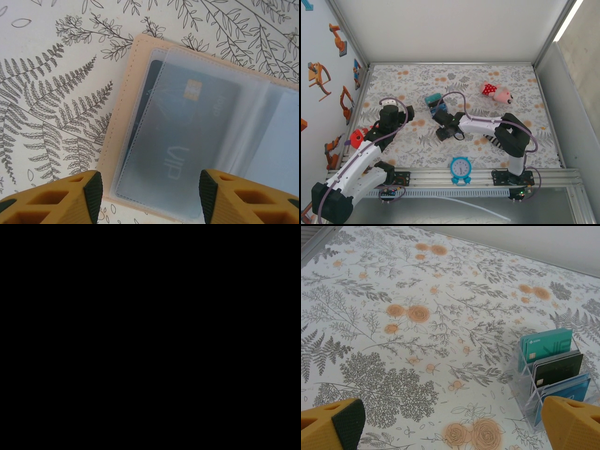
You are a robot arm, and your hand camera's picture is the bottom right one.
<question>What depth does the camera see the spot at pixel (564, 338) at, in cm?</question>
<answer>It's 27.7 cm away.</answer>
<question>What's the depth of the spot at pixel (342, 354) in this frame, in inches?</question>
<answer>I'd estimate 10.6 in.</answer>
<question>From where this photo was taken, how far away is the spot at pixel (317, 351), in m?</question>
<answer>About 0.263 m from the camera.</answer>
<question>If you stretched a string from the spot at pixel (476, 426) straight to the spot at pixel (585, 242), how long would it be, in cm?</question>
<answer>Best guess: 56.4 cm.</answer>
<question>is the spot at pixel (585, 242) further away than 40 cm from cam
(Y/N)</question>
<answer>Y</answer>
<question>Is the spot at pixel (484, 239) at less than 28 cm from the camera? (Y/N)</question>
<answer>N</answer>
